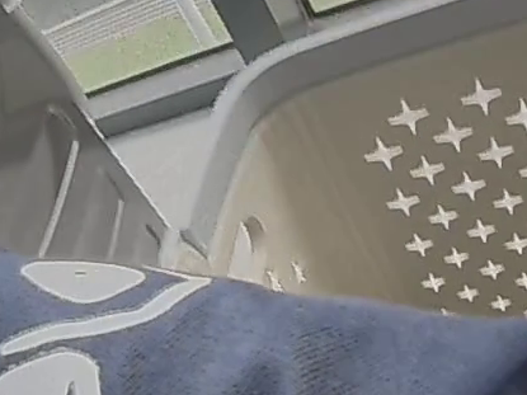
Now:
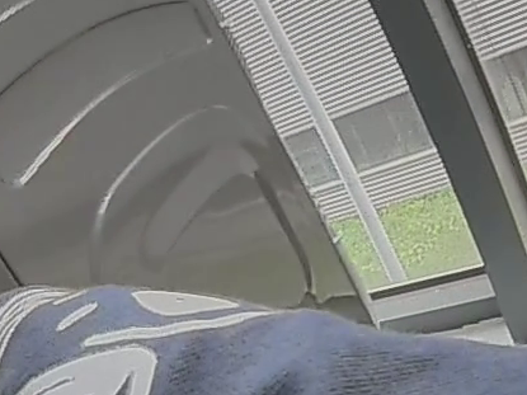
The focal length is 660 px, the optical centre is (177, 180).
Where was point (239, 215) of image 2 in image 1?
out of view
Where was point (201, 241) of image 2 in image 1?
out of view
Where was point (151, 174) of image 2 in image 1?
out of view
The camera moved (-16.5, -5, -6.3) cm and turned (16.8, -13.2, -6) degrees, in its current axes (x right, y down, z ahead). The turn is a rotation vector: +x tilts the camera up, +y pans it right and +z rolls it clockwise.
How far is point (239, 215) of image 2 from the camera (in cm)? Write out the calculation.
Same point in image 1: out of view, so can't triangulate
Depth ≈ 54.3 cm
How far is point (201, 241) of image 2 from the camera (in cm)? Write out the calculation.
Same point in image 1: out of view, so can't triangulate
Depth ≈ 49.2 cm
